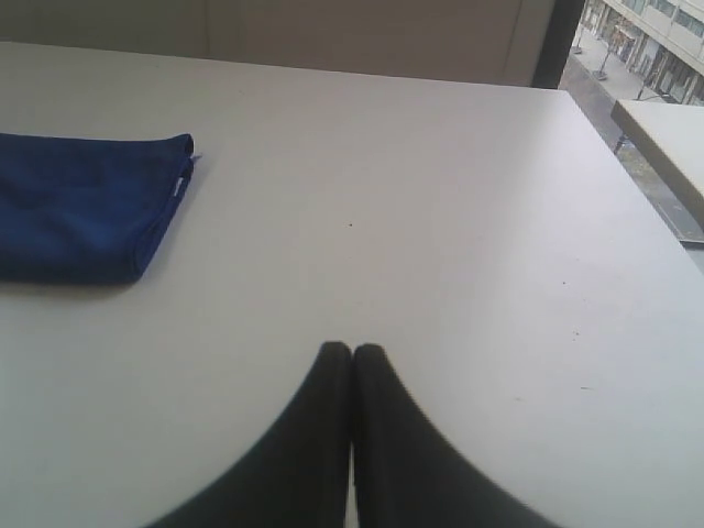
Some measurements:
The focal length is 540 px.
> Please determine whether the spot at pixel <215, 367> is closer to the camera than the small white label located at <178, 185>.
yes
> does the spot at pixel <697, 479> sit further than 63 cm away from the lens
no
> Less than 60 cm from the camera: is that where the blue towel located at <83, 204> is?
yes
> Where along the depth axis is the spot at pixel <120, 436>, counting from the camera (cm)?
27.3 cm from the camera.
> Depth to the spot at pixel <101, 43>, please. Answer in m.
0.838 m or so.
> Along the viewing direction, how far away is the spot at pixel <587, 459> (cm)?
The depth is 28.2 cm.
